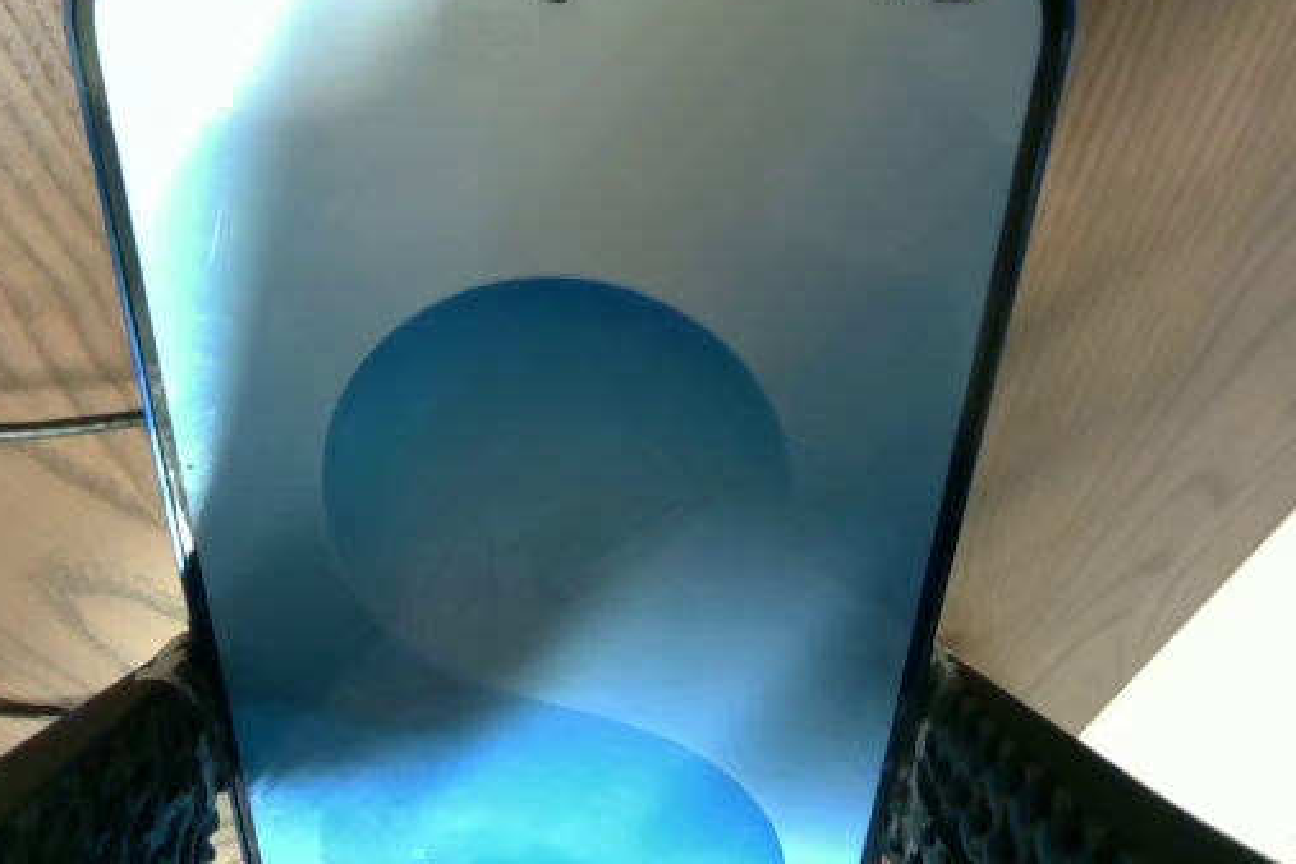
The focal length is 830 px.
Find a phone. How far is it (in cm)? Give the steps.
Pixel: (568, 210)
Edge pixels: (146, 403), (985, 403)
Size in the image = 985 - 146 = 839 px
Real size ≈ 7.7 cm
Depth = focal length × real size / size in the image = 830 × 7.7 / 839 = 7.6 cm
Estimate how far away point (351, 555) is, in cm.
8.3
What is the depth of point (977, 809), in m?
0.08
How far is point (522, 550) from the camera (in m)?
0.08
